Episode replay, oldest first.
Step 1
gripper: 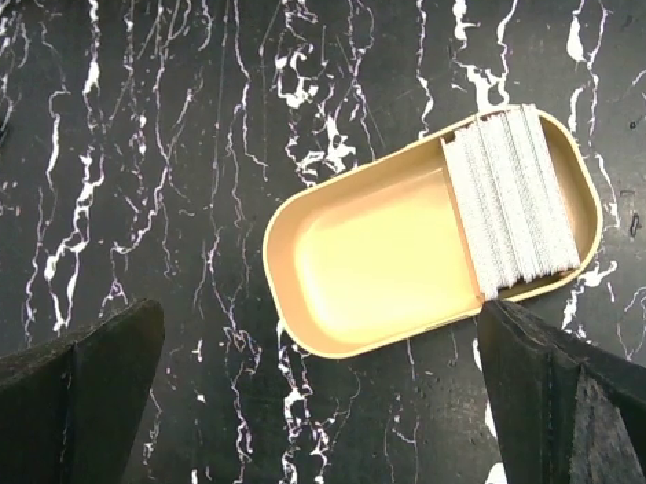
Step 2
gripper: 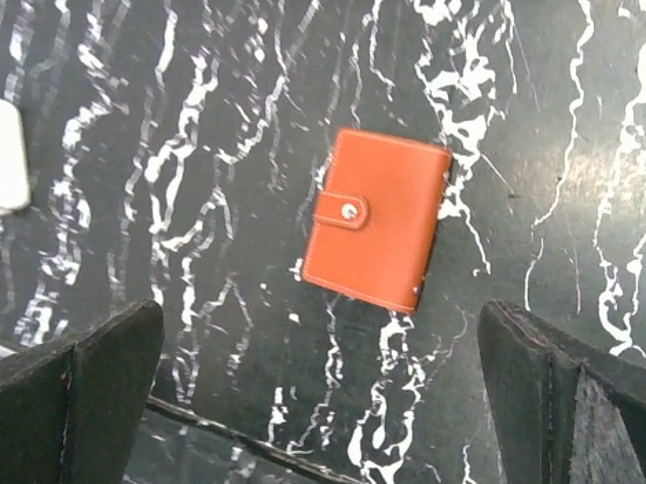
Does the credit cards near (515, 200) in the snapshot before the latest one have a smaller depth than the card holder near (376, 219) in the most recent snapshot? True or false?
true
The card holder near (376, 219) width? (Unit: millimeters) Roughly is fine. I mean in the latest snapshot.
80 millimeters
